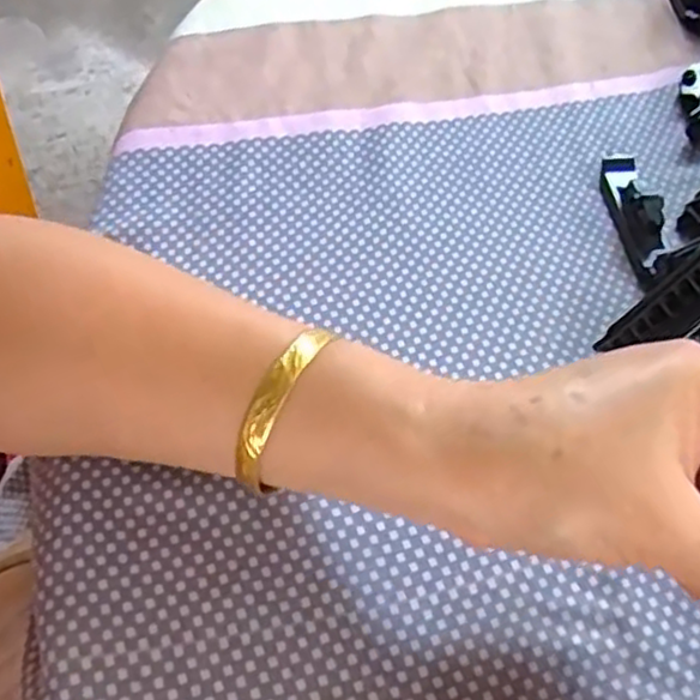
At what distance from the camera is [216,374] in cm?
23.7

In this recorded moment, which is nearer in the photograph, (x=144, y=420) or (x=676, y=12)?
(x=144, y=420)

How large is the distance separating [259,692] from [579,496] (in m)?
0.116

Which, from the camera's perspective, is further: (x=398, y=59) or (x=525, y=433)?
(x=398, y=59)

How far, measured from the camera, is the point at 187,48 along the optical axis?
0.415 metres

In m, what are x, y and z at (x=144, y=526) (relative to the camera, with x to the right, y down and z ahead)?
(-0.068, 0.058, 0.273)

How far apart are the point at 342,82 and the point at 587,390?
0.251 m

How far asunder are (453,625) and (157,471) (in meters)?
0.111

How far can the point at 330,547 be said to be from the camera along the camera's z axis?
0.895ft

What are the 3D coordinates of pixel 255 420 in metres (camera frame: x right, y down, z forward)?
(-0.027, 0.020, 0.231)

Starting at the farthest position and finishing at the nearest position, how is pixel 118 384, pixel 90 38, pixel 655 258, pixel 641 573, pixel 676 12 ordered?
pixel 90 38
pixel 676 12
pixel 655 258
pixel 641 573
pixel 118 384

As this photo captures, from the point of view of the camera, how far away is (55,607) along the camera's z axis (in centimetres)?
25.7

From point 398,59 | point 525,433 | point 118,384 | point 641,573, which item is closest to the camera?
point 525,433

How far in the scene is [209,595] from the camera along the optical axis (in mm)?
261

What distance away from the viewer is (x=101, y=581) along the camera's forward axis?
262mm

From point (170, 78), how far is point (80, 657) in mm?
273

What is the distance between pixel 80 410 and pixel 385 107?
0.224m

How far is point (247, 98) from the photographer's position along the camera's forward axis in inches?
15.50

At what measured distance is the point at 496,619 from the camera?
0.264 m

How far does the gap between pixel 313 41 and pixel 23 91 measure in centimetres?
140.0

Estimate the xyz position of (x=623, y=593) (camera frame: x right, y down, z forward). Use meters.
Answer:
(0.090, 0.080, 0.271)

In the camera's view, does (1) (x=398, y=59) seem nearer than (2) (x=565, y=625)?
No

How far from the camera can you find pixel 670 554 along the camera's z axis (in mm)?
201
